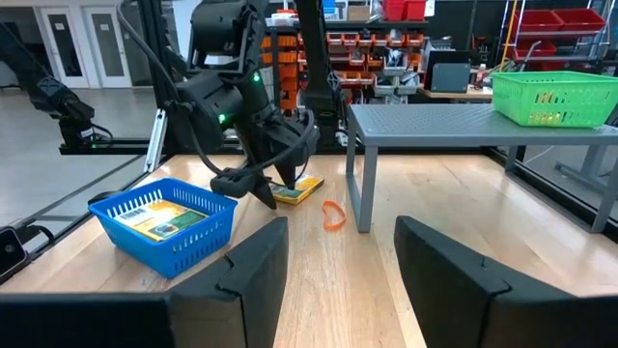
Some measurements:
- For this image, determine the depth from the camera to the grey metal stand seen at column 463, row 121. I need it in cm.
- about 42.3 cm
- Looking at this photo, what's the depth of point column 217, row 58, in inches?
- about 13.7 in
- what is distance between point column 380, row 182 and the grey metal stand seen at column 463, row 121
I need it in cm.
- about 19.3 cm
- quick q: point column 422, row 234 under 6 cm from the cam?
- no
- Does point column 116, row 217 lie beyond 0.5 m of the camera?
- no
